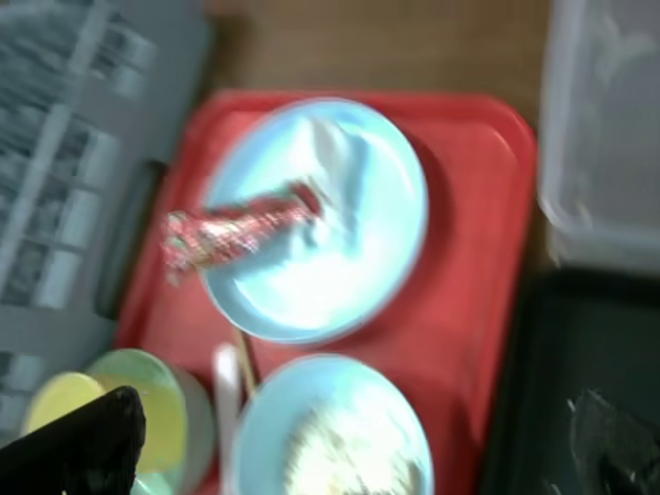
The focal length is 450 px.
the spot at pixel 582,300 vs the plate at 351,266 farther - The plate at 351,266
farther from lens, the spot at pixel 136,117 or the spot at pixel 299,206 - The spot at pixel 136,117
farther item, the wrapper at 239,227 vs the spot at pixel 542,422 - The wrapper at 239,227
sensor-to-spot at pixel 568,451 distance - 235 millimeters
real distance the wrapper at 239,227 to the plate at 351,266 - 87 millimeters
